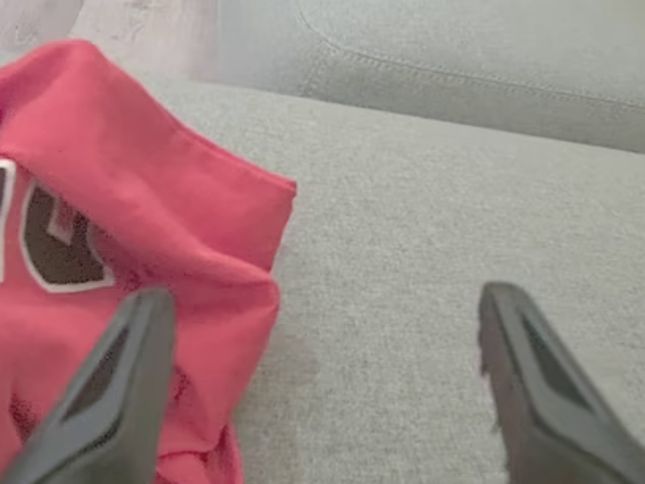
Q1. How far away does the point at [390, 37] sit from the point where this was shot (millimetres)? Reply in plain English.
A1. Close to 668 millimetres.

Q2. Guess how far the point at [195, 376] is from the lens. Measure in millimetres. Reply in plain English.
A2. It's 203 millimetres away.

Q3. What's the distance from my viewpoint to the point at [295, 422] (millimetres)? Reply in plain English.
A3. 233 millimetres or so.

Q4. What's the camera depth reading for the point at [396, 73] (millimetres)? Reply in plain English.
A4. Estimated at 655 millimetres.

Q5. Could you estimate how far the point at [463, 407] is from the camera (millimetres)? Reply in plain English.
A5. 252 millimetres.

Q6. Compute the norm of the vector from the point at [390, 37] to the point at [205, 235]. Measure in millimetres. Reply in plain English.
A6. Best guess: 491 millimetres.

